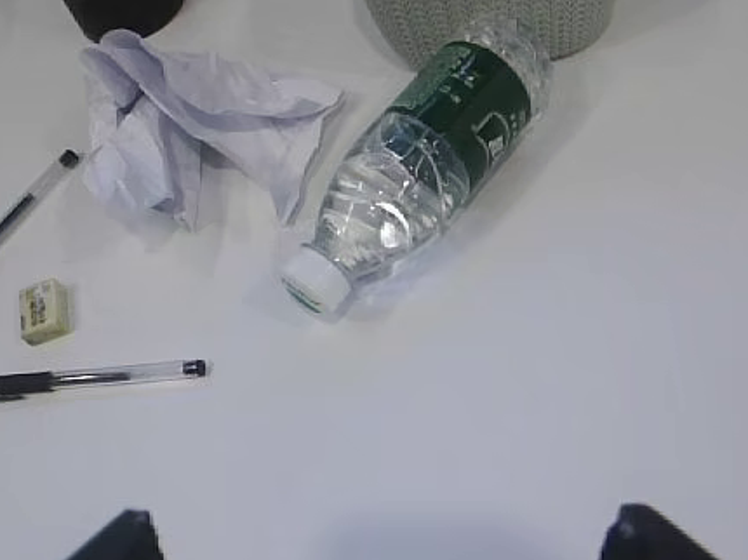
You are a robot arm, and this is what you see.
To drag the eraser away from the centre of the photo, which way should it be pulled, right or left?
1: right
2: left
2: left
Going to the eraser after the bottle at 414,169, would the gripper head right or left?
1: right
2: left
2: left
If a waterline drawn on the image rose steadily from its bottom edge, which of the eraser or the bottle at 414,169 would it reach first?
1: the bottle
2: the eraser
2: the eraser
